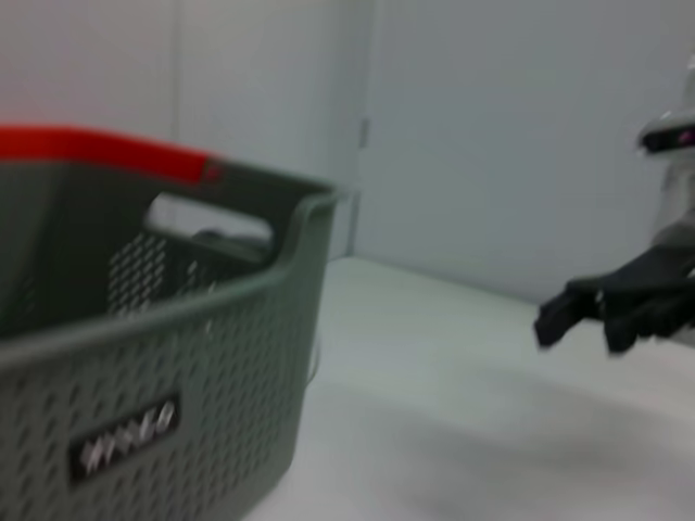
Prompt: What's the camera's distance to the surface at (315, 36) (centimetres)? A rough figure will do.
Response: 77 cm.

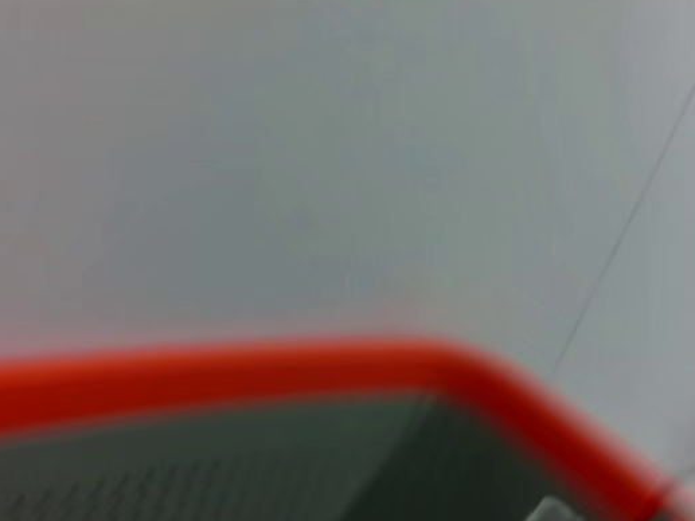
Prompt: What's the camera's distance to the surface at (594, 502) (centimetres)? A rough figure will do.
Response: 36 cm.

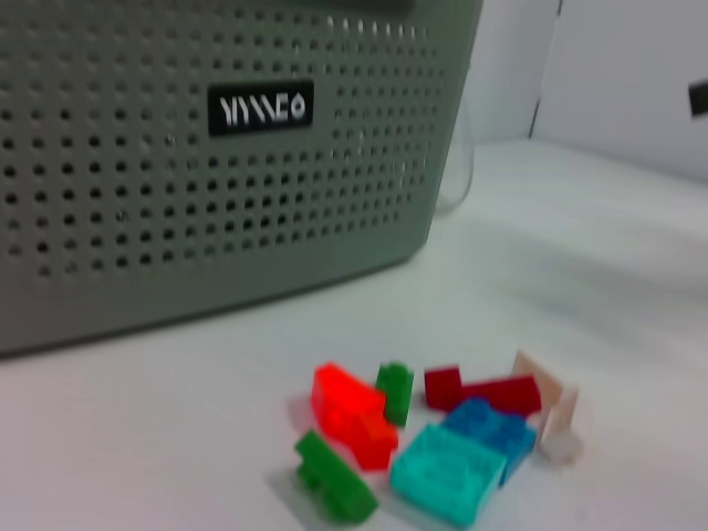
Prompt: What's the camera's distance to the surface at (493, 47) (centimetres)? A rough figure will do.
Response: 84 cm.

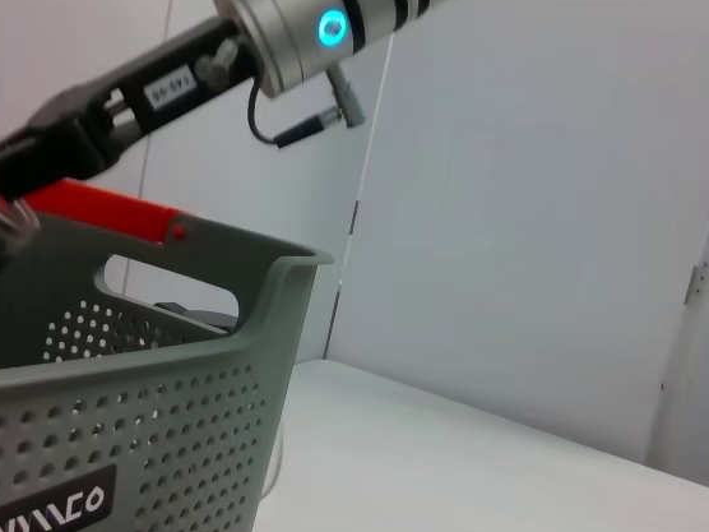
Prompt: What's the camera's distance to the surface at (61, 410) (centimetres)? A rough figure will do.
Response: 26 cm.

